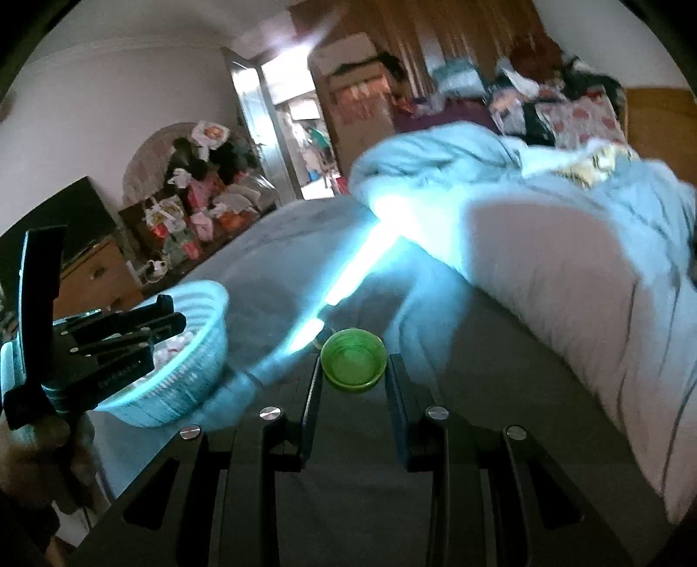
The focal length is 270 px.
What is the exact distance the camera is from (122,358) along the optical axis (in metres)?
0.119

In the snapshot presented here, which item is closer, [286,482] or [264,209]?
[286,482]

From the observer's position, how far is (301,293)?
1.946 feet

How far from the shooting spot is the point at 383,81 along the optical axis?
129.3 centimetres

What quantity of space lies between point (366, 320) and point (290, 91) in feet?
13.309

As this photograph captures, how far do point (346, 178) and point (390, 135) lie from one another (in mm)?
428

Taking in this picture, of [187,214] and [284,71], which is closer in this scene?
[187,214]

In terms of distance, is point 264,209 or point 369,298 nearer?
point 369,298

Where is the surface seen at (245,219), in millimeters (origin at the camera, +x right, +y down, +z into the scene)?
(-742, -546, 1788)

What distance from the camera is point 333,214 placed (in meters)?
1.034

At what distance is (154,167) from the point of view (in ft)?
4.663

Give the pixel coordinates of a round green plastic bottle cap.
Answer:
[353,359]

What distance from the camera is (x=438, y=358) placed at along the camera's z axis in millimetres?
360

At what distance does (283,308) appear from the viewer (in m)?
0.556

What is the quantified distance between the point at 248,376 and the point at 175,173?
5.987 feet

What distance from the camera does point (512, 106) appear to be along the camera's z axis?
1.023 metres

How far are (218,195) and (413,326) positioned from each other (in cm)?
182.8

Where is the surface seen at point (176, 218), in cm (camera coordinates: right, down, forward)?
(-112.1, -49.9, 144.2)
